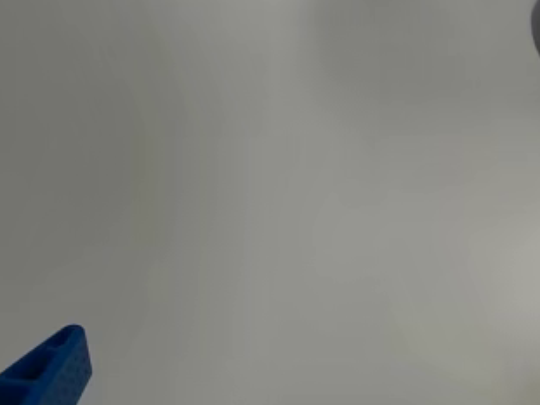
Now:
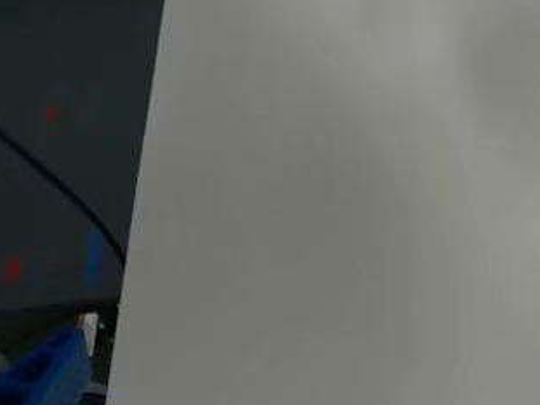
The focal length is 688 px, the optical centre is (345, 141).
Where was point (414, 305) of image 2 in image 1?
[174, 288]
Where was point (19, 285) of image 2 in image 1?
out of view
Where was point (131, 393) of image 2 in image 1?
out of view
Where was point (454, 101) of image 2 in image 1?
[282, 55]
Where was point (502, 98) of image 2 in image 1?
[336, 63]
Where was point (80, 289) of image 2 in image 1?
out of view
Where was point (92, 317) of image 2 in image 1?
out of view
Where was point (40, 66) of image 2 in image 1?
out of view
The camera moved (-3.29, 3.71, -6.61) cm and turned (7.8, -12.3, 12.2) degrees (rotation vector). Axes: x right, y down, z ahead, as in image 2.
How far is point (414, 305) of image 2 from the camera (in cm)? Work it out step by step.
Same point in image 1: (174, 288)
Lens distortion: small
With the camera's turn undone = (174, 288) rotated by (-7.8, 12.3, -12.2) degrees = (366, 402)
Parallax in y = 402 - 305 = 97 px
Pixels from centre = 402 - 141 = 261 px
Depth = (focal length * move down - pixels from centre * move ahead) / parallax = (688 * 3.71 - 261 * (-6.61)) / 97 = (2552.48 - (-1725.21)) / 97 = 4277.69 / 97 = 44.1 cm
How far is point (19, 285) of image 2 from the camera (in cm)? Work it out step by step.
Same point in image 1: out of view, so can't triangulate
Estimated depth ~ 132.6 cm
